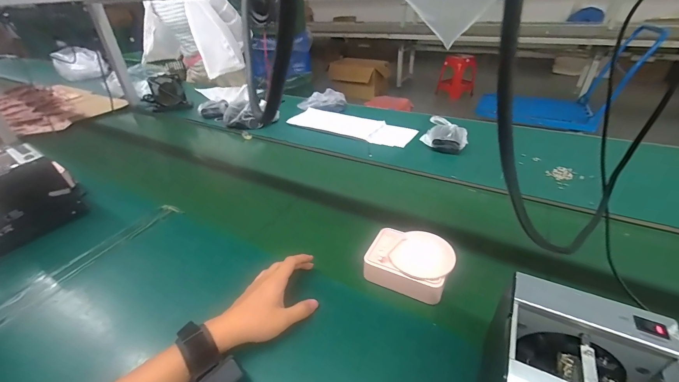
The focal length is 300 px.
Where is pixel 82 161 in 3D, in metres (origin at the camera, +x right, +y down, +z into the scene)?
(-1.000, -0.114, 1.157)

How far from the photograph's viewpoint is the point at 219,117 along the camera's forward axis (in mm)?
1084

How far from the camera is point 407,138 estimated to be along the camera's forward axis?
88.8cm

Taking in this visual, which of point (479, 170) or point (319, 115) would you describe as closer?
point (479, 170)

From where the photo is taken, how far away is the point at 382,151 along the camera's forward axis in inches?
33.61

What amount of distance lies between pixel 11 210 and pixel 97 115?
2.261 feet

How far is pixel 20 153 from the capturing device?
21.89 inches

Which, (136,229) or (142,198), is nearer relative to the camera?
(136,229)

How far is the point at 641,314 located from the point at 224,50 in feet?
5.189

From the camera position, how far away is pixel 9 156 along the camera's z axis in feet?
1.841

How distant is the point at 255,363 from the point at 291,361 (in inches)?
1.77

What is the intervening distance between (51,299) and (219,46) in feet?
3.996

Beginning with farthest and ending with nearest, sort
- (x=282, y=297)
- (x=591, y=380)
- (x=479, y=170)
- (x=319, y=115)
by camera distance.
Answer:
(x=319, y=115) → (x=479, y=170) → (x=282, y=297) → (x=591, y=380)

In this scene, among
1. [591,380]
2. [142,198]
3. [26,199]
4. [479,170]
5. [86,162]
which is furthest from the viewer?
[142,198]

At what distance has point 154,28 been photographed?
1.441 meters

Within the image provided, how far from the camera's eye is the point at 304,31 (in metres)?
2.453

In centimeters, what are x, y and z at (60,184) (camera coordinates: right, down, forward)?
(-55.4, -1.2, 59.0)

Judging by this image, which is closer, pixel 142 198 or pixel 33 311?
pixel 33 311

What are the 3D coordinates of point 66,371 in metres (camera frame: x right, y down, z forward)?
(-0.402, 0.266, 0.439)

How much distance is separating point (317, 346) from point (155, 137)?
1.257 metres

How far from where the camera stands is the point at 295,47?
8.325 ft

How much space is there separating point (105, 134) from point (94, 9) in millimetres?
433

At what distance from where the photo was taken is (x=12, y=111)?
1.054 meters
